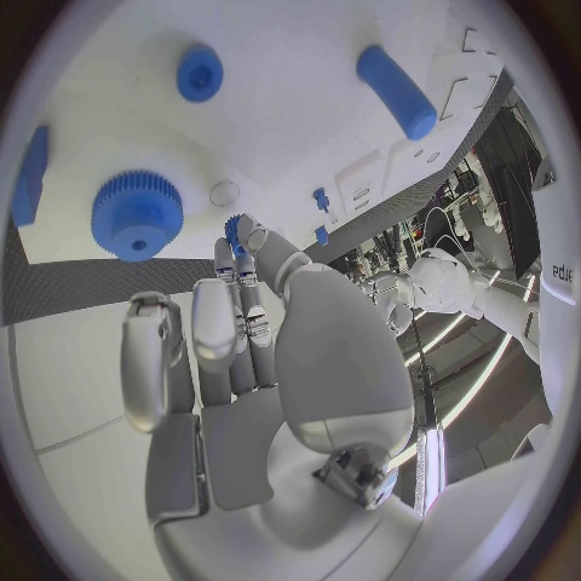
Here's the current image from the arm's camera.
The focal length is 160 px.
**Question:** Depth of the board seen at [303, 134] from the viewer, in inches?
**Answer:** I'd say 3.5 inches.

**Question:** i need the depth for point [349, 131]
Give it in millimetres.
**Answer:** Somewhere near 96 millimetres.

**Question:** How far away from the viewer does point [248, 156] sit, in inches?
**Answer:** Roughly 3.5 inches.

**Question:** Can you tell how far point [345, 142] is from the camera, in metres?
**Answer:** Depth: 0.107 metres.

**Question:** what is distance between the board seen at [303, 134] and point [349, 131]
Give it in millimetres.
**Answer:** Best guess: 40 millimetres.

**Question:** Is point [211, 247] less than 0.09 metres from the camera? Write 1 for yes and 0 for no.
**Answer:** 0

